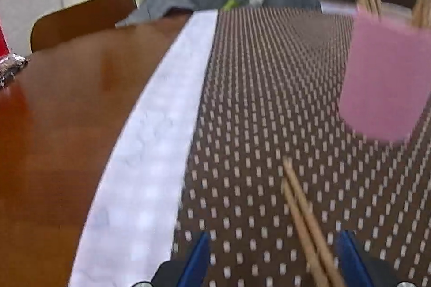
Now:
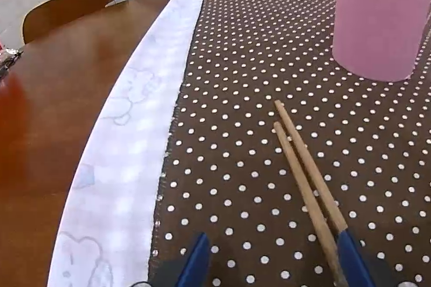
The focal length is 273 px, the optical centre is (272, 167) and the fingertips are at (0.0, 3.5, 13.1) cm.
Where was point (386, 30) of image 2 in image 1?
[393, 97]
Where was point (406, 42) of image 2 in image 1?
[411, 107]
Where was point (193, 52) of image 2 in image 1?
[205, 98]
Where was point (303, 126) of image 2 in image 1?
[309, 186]
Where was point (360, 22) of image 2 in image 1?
[369, 89]
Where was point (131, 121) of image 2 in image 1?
[143, 164]
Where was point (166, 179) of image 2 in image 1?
[181, 231]
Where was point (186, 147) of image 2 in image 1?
[200, 201]
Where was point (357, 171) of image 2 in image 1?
[357, 231]
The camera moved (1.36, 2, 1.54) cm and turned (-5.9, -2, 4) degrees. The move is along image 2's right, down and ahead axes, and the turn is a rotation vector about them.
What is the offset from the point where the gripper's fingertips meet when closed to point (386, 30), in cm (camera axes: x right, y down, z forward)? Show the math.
In image 1: (393, 97)
Lens distortion: too large to triangulate
Depth: about 17.4 cm
Right of the camera: about 8.6 cm
Down from the camera: about -10.4 cm
From the fingertips = (right, down, depth) - fingertips = (8.6, -10.4, 17.4) - (0.0, 3.5, 13.1) = (8.6, -13.9, 4.3) cm
If I closed now, would that point be between the fingertips? no
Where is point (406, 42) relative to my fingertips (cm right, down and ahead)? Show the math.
In image 1: (411, 107)
Lens distortion: too large to triangulate
Depth: about 18.0 cm
Right of the camera: about 10.6 cm
Down from the camera: about -9.9 cm
From the fingertips = (right, down, depth) - fingertips = (10.6, -9.9, 18.0) - (0.0, 3.5, 13.1) = (10.6, -13.4, 4.9) cm
If I closed now, would that point be between the fingertips? no
